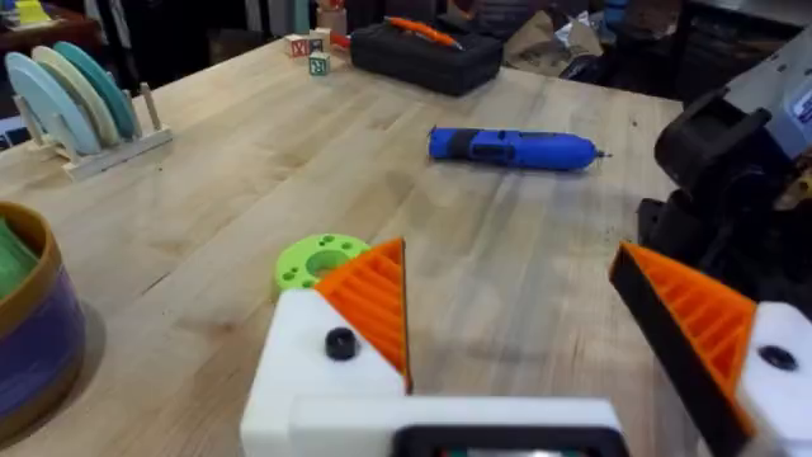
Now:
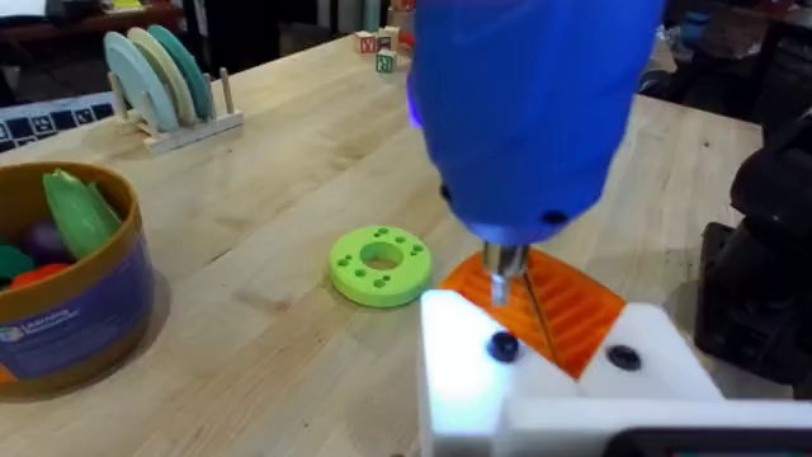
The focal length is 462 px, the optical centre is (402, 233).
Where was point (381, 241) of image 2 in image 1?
[327, 250]
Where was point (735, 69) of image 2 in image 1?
[655, 49]
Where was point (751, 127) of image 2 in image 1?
[673, 104]
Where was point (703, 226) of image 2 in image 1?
[637, 203]
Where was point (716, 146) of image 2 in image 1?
[643, 125]
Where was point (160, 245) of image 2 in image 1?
[89, 278]
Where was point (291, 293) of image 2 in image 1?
[237, 314]
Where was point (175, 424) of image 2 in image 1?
out of view
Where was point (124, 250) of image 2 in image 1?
[42, 291]
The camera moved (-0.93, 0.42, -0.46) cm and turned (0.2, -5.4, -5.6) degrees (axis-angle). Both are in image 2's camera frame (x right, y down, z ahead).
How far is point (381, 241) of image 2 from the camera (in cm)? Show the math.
In image 1: (327, 250)
Lens distortion: small
With the camera's turn undone = (327, 250) rotated by (-0.2, 5.4, 5.6) degrees = (370, 246)
Disparity in x = 370 − 381 = -11 px
Pixels from centre = 370 − 402 = -32 px
Depth = (focal length × move right − pixels from centre × move ahead) / disparity = (462 × (-0.93) − (-32) × (-0.46)) / (-11) = (-429.66 − 14.72) / (-11) = -444.38 / (-11) = 40.4 cm
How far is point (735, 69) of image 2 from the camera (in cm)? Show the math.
In image 1: (655, 49)
Lens distortion: small
With the camera's turn undone = (655, 49) rotated by (-0.2, 5.4, 5.6) degrees = (733, 69)
Disparity in x = 733 − 735 = -2 px, too small to triangulate
Estimated depth ≈ 168.1 cm
